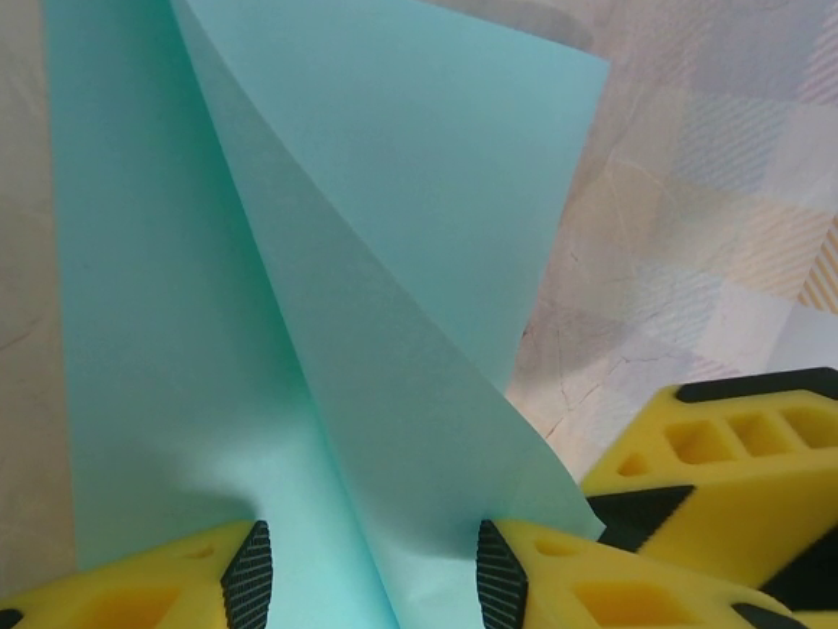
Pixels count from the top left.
end effector lateral offset to the paper seen at (399,136): 0.4 centimetres to the right
the paper seen at (399,136) forward distance from tips along the approach axis: 1.8 centimetres
